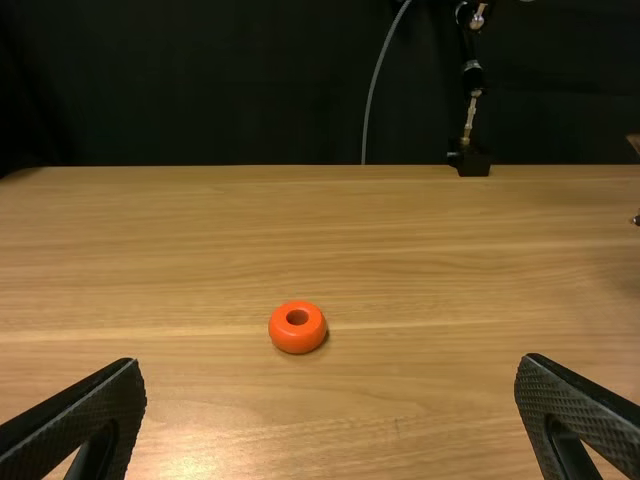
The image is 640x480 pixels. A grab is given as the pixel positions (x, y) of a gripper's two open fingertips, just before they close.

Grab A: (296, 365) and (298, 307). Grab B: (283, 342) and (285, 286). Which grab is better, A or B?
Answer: A

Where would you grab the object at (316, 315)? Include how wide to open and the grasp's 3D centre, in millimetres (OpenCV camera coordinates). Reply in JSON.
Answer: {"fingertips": [[255, 335], [338, 332]], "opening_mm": 63, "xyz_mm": [-20, 73, 299]}

